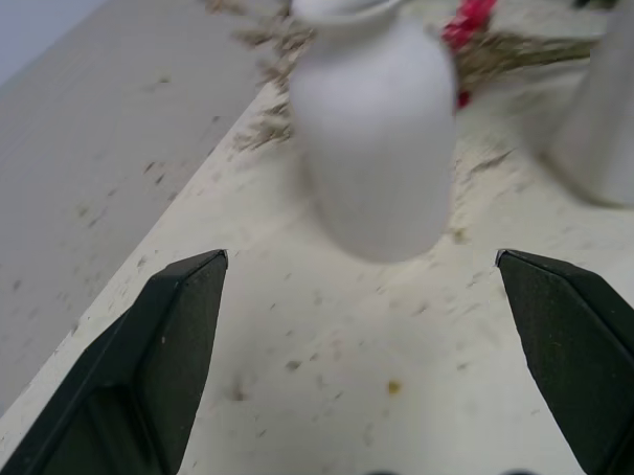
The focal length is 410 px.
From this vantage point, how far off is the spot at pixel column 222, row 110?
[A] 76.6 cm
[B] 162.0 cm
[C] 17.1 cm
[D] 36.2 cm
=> D
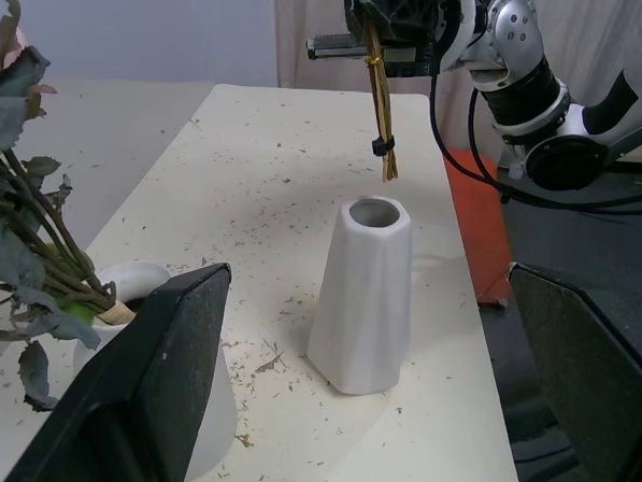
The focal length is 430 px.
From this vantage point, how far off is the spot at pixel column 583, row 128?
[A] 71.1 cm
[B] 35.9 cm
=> B
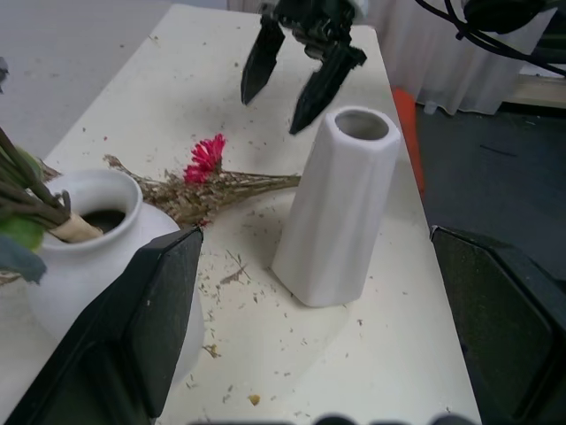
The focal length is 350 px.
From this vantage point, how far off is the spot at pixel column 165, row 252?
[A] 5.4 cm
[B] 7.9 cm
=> B
